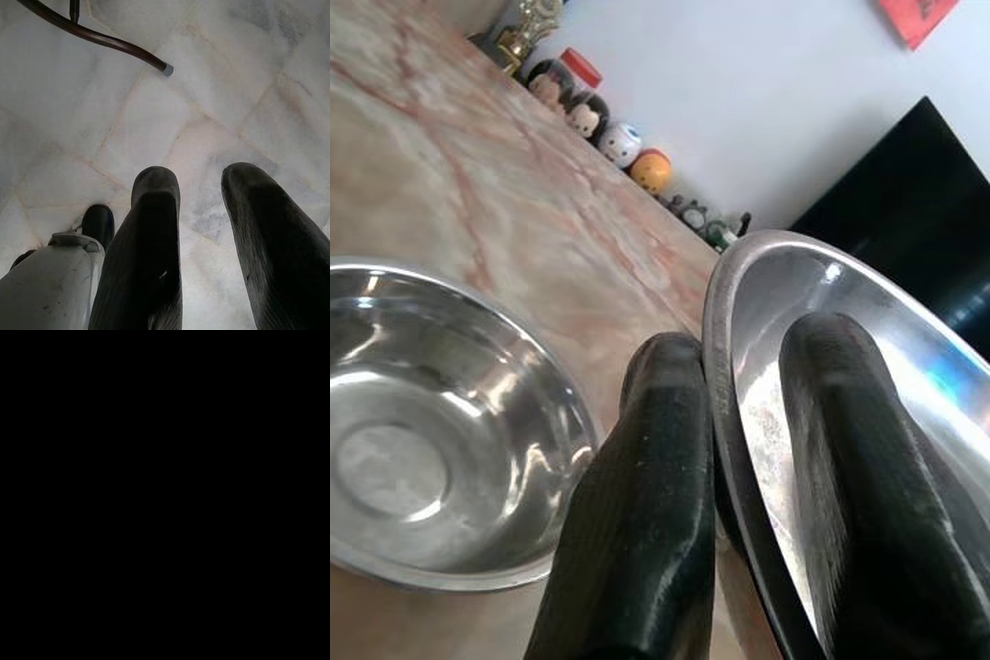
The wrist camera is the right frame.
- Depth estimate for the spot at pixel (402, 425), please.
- 235 millimeters
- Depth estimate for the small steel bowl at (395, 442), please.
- 230 millimeters
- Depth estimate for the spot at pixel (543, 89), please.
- 1229 millimeters
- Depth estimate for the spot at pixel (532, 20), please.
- 1206 millimeters
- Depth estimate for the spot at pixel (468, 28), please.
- 1051 millimeters
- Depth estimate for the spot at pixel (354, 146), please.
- 387 millimeters
